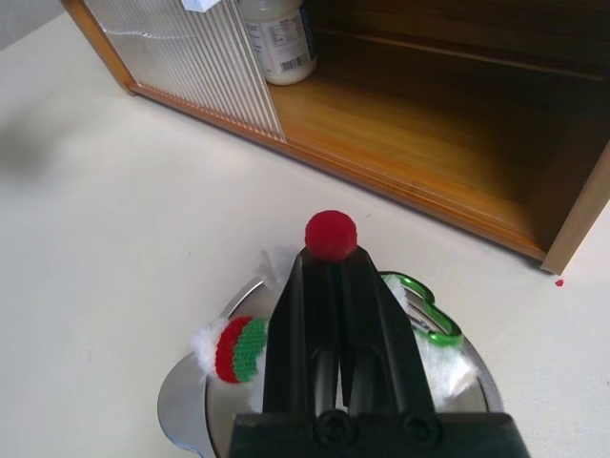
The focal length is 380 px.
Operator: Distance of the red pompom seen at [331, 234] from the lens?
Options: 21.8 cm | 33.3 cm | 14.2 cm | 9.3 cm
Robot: 9.3 cm
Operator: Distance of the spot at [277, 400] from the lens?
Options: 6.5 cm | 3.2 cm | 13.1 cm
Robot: 6.5 cm
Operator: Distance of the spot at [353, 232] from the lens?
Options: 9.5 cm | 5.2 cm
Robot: 9.5 cm
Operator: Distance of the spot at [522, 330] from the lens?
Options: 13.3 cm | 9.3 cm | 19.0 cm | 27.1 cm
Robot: 19.0 cm
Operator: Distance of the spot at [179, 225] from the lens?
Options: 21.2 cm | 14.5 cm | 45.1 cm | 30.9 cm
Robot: 30.9 cm
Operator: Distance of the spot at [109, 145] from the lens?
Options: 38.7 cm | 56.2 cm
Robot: 38.7 cm
